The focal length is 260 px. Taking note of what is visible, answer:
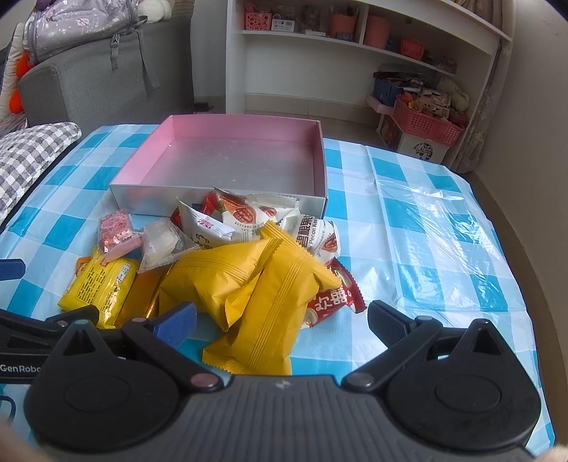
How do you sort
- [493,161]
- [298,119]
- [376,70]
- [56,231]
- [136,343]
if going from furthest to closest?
[376,70], [493,161], [298,119], [56,231], [136,343]

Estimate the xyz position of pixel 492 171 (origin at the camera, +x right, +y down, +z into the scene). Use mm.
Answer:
(857, -286, 791)

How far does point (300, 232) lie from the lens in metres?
0.225

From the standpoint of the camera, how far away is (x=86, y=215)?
0.280 metres

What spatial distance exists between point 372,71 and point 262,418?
139.8 cm

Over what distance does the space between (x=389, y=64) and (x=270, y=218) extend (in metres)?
1.241

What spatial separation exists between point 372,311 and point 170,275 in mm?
147

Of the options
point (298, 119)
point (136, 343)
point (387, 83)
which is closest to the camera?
point (136, 343)

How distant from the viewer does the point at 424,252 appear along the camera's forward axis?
0.284 m

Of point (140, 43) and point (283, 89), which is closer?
point (140, 43)

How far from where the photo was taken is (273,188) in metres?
0.330

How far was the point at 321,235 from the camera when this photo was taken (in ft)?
0.742

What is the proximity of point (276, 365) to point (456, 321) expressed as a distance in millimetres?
197

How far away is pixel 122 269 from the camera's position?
219 millimetres

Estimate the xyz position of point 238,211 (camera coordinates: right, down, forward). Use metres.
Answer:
(-0.037, -0.026, 0.224)

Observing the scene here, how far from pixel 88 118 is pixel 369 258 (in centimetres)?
65.8

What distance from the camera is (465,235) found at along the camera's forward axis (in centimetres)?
31.3

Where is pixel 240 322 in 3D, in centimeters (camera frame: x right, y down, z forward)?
(-2.8, 5.4, 17.0)

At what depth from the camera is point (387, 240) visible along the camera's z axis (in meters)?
0.290

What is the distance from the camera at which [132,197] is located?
0.884ft

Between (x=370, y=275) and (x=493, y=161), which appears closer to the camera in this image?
(x=370, y=275)

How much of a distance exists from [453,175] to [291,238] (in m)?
0.407

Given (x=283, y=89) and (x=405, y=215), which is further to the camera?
(x=283, y=89)
